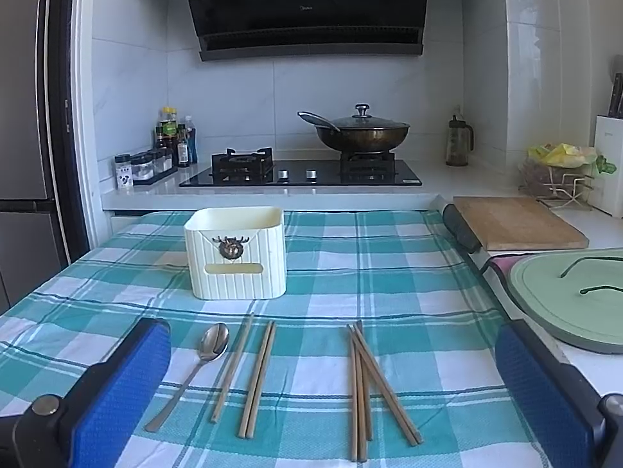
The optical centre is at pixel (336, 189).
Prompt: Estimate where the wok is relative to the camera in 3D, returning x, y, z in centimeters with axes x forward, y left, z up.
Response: [118.7, -7.9, 20.9]

